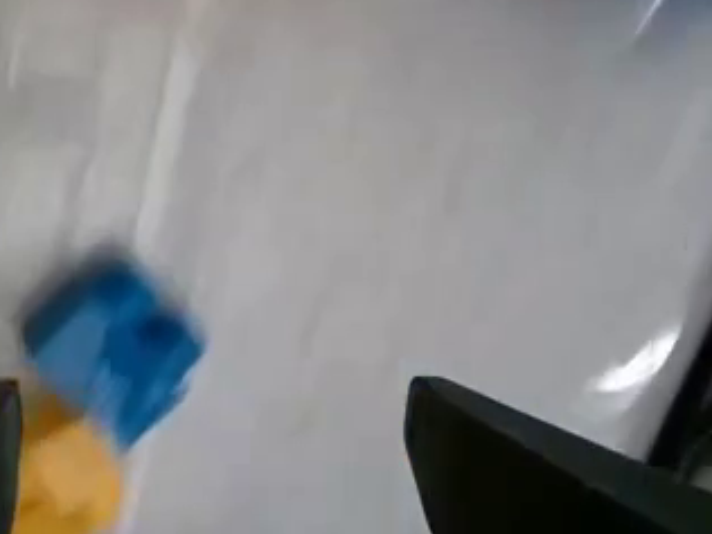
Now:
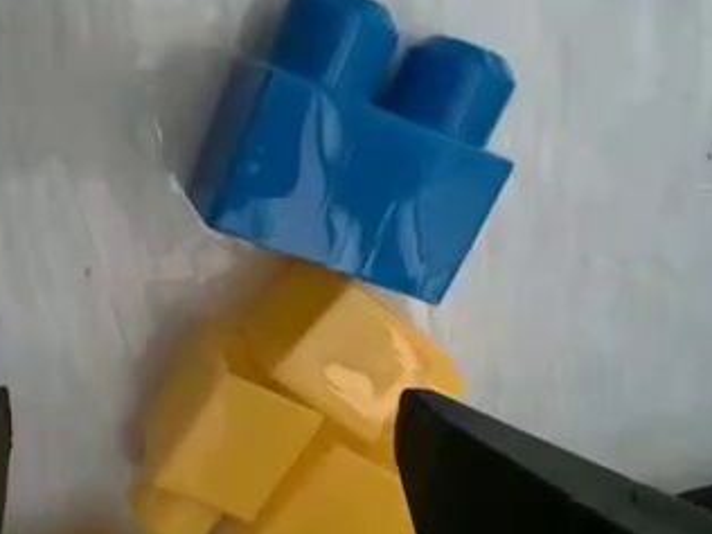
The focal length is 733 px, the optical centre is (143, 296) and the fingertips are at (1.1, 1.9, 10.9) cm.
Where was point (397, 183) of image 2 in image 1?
[133, 377]
